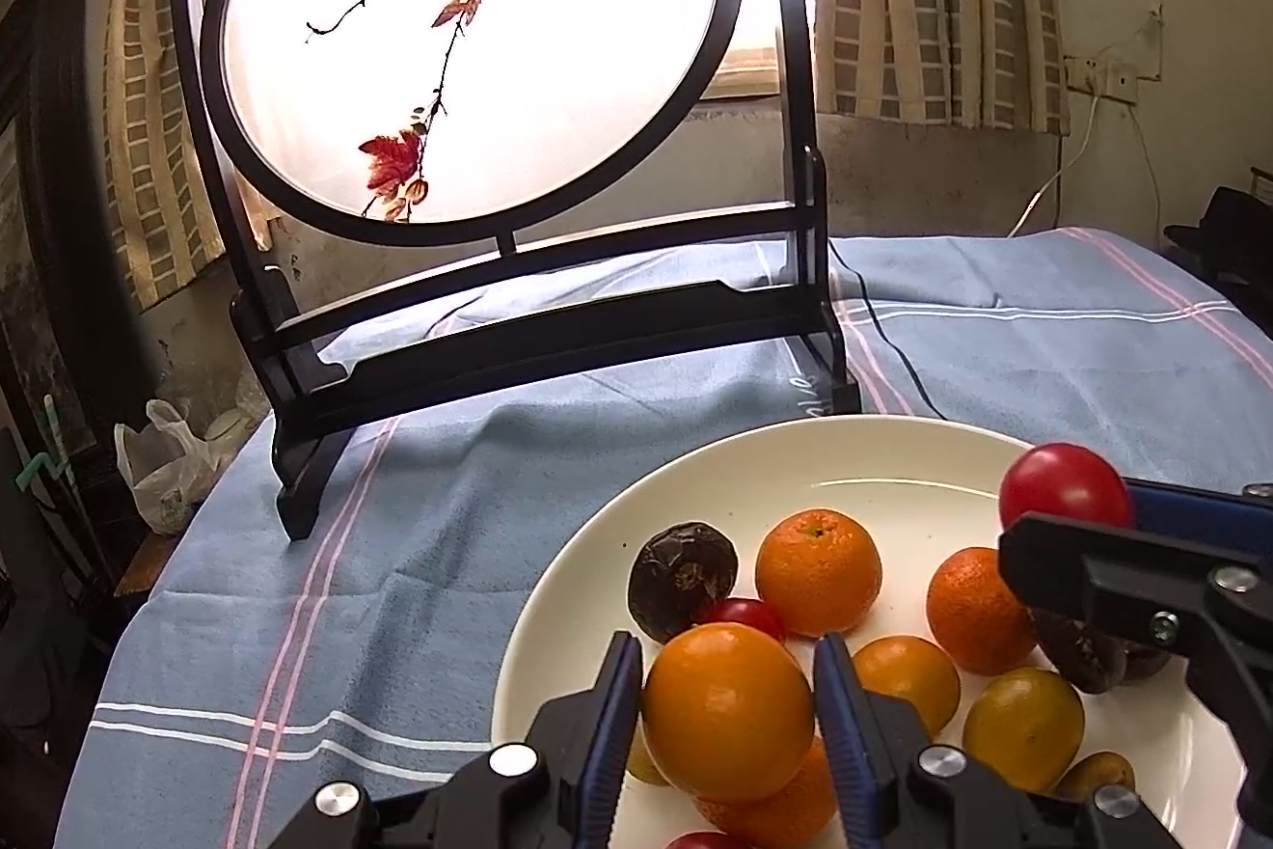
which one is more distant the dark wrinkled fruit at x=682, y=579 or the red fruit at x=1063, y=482 It would be the dark wrinkled fruit.
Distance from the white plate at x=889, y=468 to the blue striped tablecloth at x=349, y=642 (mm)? approx 258 mm
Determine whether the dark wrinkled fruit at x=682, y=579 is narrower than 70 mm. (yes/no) Yes
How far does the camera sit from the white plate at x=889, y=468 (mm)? 258 mm or so.
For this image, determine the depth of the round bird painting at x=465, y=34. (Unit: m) The camera is 0.207 m from the round bird painting at x=465, y=34.
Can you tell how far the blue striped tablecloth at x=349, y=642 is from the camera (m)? Somewhere near 0.225 m.
